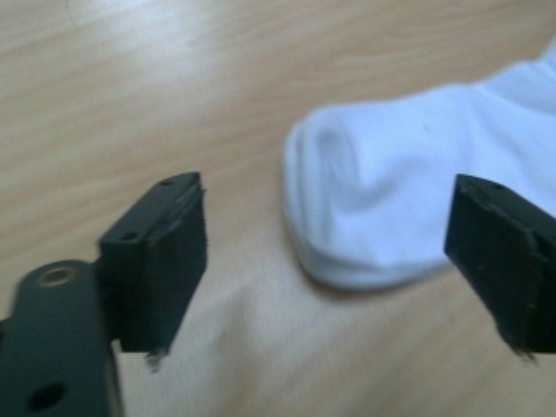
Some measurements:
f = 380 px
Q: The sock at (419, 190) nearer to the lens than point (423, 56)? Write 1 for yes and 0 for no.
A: 1
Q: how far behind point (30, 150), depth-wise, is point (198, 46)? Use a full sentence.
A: With point (30, 150) set to zero depth, point (198, 46) sits at 1.3 inches.
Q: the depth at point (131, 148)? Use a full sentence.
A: Relative to the camera, point (131, 148) sits at a depth of 6.9 inches.
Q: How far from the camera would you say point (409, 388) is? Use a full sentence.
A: The distance from the camera to point (409, 388) is 5.0 inches.
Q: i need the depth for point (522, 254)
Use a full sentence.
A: Point (522, 254) has a depth from the camera of 2.9 inches.
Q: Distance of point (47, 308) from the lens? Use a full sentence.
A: Point (47, 308) has a depth from the camera of 2.6 inches.
